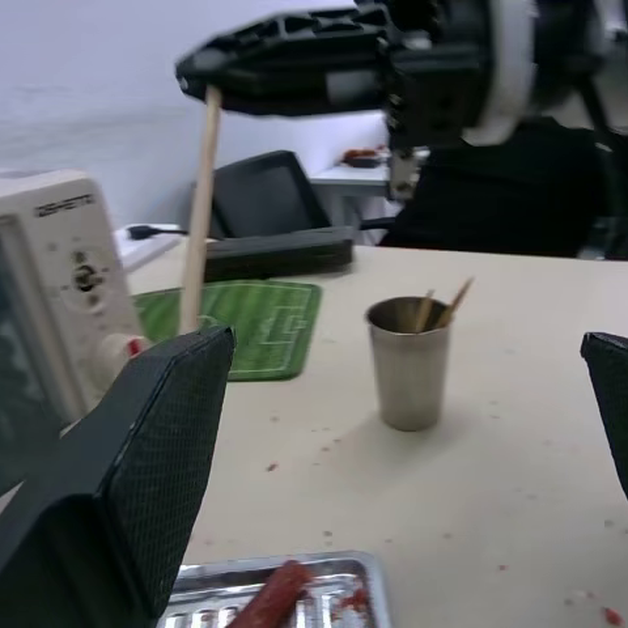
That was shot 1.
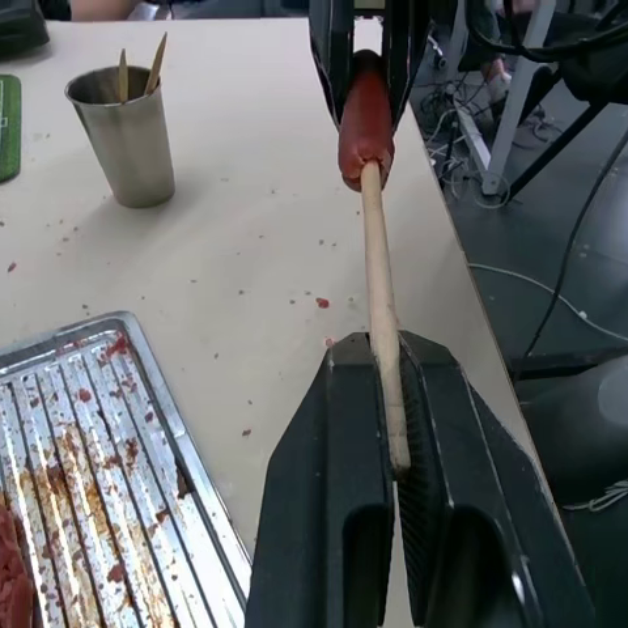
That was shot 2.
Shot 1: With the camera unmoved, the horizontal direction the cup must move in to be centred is left.
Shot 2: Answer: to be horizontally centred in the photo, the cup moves right.
